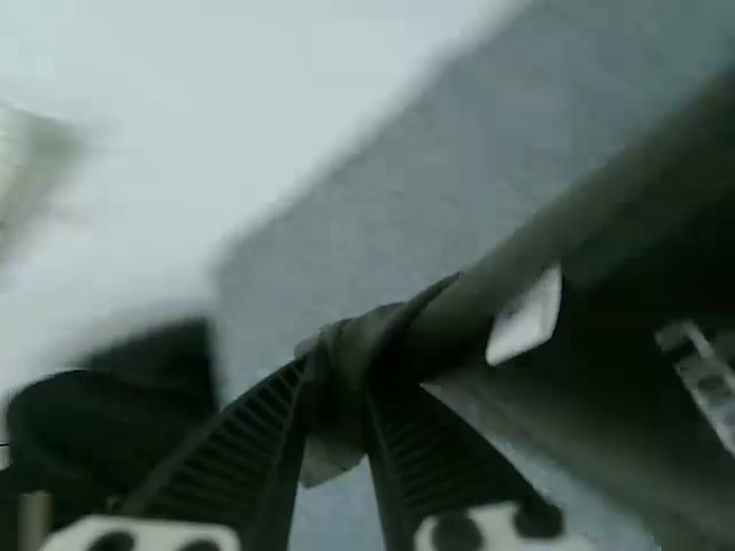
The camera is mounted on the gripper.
Is point (234,474) out past 7 centimetres from the camera?
[A] No [B] Yes

B

Compute the depth of point (137,90) in camera coordinates.
[A] 18.5 centimetres [B] 86.4 centimetres [C] 40.0 centimetres

C

How far into the scene is point (400,71), counting from the camera?
[A] 80.0 centimetres [B] 16.6 centimetres [C] 28.0 centimetres [D] 47.3 centimetres

D

closer one? point (30,410) / point (471,486)
[A] point (471,486) [B] point (30,410)

A

Can you tell how far point (418,501) is from the camera?
[A] 8.5 centimetres [B] 4.4 centimetres

A

